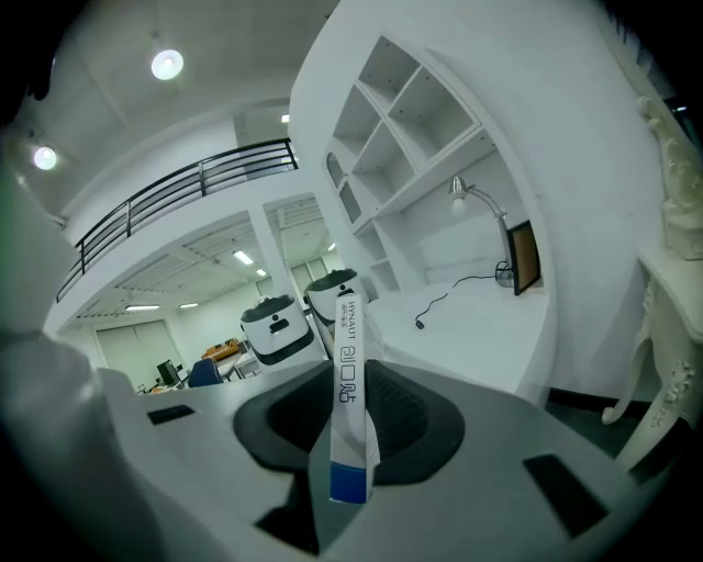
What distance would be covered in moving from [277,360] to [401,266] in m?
1.185

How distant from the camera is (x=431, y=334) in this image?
458 millimetres

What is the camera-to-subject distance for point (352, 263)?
199.5 cm

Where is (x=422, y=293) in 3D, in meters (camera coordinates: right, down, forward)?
(0.396, 0.067, 0.872)

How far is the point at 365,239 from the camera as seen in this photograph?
3.825ft

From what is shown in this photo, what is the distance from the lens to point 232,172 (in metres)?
1.976

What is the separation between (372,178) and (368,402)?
110.4 centimetres

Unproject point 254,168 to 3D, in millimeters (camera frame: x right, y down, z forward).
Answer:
(-1523, -1793, 2105)

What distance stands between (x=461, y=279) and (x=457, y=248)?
15.9cm

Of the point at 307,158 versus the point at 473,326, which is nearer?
the point at 473,326

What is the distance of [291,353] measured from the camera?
4.172 ft

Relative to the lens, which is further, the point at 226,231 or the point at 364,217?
the point at 226,231

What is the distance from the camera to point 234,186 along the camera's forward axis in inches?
71.74

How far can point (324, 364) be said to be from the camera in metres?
0.096

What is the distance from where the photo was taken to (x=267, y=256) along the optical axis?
2005 millimetres

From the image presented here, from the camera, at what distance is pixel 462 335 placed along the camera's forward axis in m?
0.378

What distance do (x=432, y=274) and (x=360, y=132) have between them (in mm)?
1051

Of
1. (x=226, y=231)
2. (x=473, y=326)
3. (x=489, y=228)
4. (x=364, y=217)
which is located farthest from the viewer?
(x=226, y=231)

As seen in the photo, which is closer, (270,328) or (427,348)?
(427,348)

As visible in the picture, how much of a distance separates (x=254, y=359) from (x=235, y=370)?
0.531 m

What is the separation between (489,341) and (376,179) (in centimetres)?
101.0

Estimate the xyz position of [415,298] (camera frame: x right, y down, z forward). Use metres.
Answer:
(0.344, 0.087, 0.840)

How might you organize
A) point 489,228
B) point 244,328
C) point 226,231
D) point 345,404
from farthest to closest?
point 226,231
point 244,328
point 489,228
point 345,404
